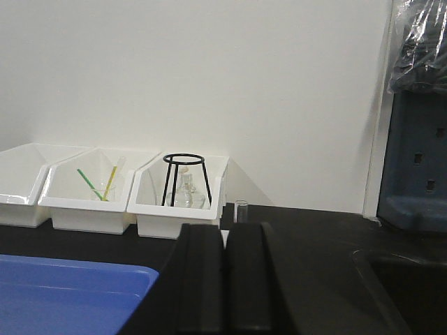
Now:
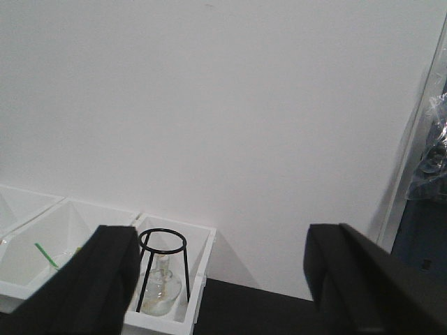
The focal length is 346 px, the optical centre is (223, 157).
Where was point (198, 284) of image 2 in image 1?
[218, 182]
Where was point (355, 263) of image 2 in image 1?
on the gripper
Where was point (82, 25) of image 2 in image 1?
out of view
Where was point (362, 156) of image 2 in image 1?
[348, 71]
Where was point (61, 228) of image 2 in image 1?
[95, 171]
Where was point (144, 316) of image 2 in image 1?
[177, 208]
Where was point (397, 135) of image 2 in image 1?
[376, 47]
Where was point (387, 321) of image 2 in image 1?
on the gripper
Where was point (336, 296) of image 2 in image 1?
on the gripper
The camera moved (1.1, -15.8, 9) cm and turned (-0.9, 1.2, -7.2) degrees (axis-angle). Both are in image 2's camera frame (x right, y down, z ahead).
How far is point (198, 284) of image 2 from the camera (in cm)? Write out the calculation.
Same point in image 1: (218, 182)
Lens distortion: small
Corrected for the turn = (218, 182) rotated by (0.9, -1.2, 7.2) degrees = (208, 175)
Disparity in y = 175 - 284 = -109 px
Pixels from centre = 175 - 157 = 18 px
Depth = (focal length × move down - pixels from centre × move ahead) / disparity = (346 × (-15.8) - 18 × 9) / (-109) = (-5466.8 - 162) / (-109) = -5628.8 / (-109) = 51.6 cm
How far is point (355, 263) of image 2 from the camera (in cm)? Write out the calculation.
Same point in image 1: it moves with the camera, so can't triangulate
Estimated depth ≈ 9.2 cm
